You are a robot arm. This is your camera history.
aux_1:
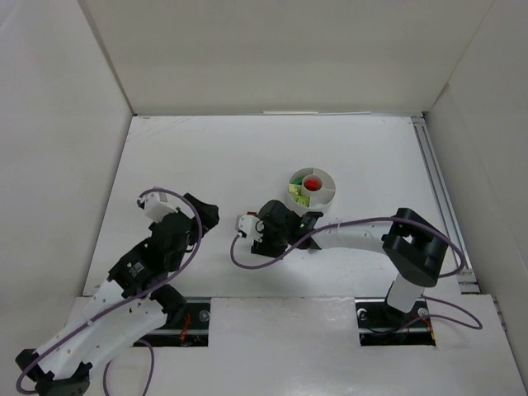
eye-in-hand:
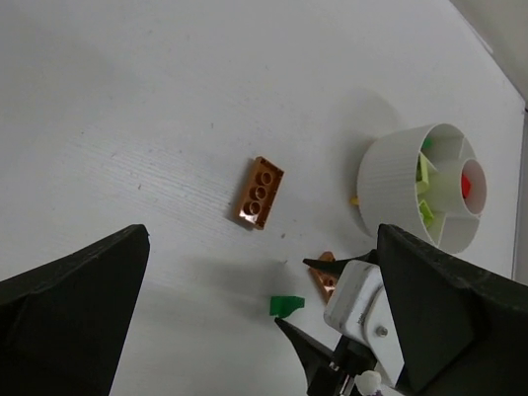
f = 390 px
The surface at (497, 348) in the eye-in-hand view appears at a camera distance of 6.9 centimeters.
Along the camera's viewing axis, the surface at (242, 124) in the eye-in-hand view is 37.4 centimeters out.
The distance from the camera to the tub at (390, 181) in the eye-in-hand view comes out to 40.0 centimeters.
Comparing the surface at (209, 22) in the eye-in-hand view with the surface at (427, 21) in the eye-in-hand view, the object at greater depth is the surface at (427, 21) in the eye-in-hand view.
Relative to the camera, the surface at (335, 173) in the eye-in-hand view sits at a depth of 44.7 centimeters.
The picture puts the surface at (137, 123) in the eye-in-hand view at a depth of 31.3 centimeters.
